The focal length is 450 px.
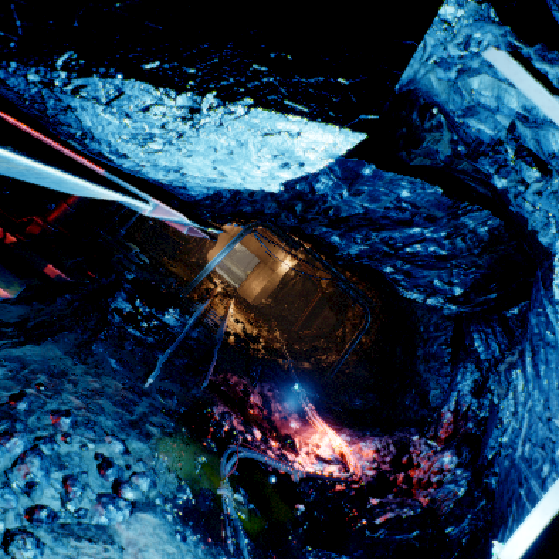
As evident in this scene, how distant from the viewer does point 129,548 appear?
3.39m

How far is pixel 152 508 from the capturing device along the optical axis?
4.01m

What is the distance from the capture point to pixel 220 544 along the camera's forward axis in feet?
14.5

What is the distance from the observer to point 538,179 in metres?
3.02

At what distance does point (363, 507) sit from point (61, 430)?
484cm

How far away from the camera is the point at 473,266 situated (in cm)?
585

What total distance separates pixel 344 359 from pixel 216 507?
9995 millimetres

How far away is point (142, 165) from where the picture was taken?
176 cm

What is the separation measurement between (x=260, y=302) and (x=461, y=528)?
67.4ft

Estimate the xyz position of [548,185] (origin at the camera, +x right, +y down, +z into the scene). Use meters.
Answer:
(1.79, -0.62, 3.22)

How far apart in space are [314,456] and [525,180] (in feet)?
19.6

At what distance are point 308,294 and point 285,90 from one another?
81.6ft

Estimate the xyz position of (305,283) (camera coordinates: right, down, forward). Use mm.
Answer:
(1420, 268, 26235)

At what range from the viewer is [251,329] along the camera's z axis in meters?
17.9

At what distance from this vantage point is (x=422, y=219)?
5.74m

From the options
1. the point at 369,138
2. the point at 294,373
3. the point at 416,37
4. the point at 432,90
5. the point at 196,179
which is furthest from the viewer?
the point at 294,373

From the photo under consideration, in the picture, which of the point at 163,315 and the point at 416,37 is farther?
the point at 163,315

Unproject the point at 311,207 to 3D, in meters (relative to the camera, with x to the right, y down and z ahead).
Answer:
(0.39, -0.92, 6.02)

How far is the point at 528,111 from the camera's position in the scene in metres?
2.40

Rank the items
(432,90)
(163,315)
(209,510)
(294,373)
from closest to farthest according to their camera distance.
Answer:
(432,90)
(209,510)
(163,315)
(294,373)

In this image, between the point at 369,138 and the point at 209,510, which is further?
the point at 369,138

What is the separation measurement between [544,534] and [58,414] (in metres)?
3.84

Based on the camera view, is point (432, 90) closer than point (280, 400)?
Yes
